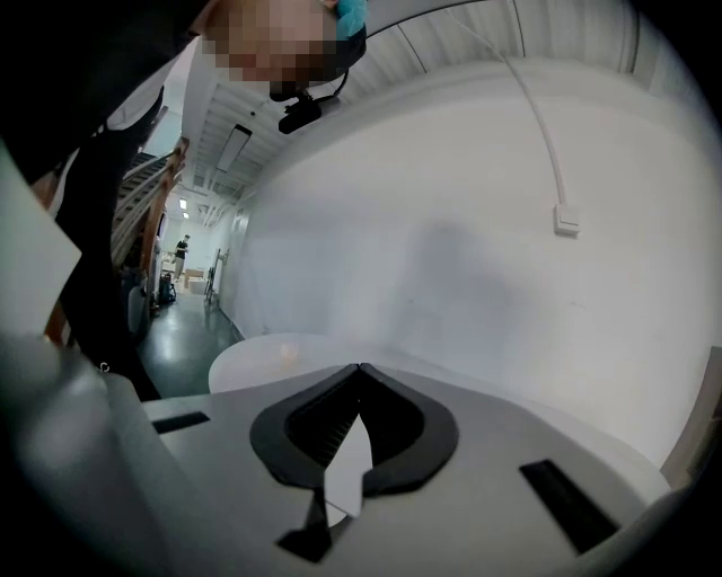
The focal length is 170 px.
**Where in the image can you see a white wall?**
(x=475, y=225)

